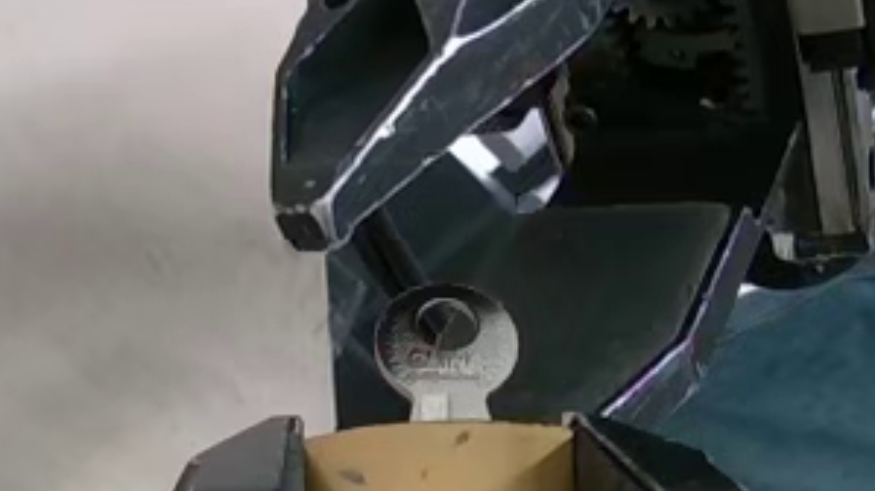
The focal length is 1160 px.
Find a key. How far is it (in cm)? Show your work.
Location: (449, 337)
Endpoints: (378, 352), (516, 352)
Size in pixels = 516 - 378 = 138 px
True size ≈ 1.4 cm
Distance from the camera = focal length × true size / size in pixels = 1160 × 1.4 / 138 = 11.8 cm
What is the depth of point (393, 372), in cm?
11.9
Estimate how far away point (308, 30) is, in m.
0.099
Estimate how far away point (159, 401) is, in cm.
31.0
